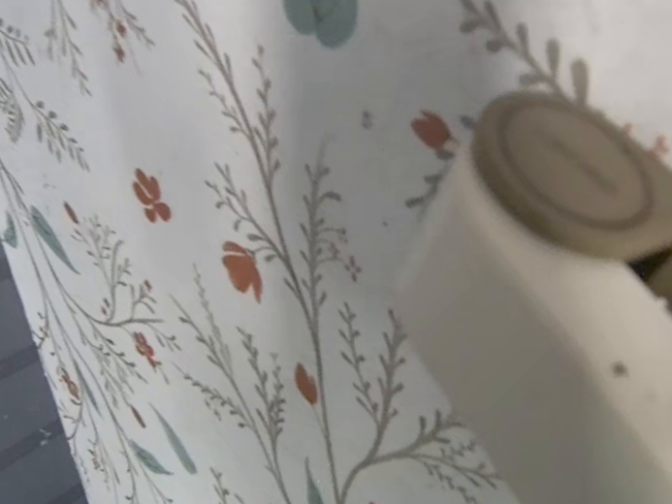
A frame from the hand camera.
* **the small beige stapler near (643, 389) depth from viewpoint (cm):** 6.4
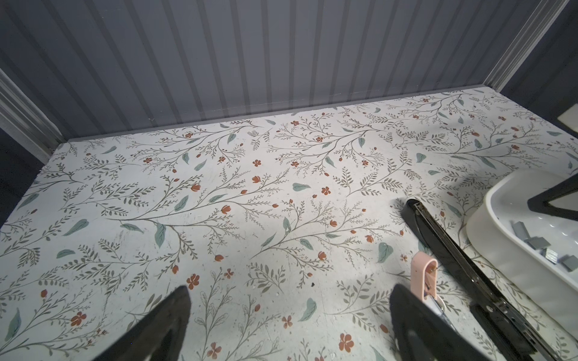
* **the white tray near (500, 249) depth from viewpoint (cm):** 25.8
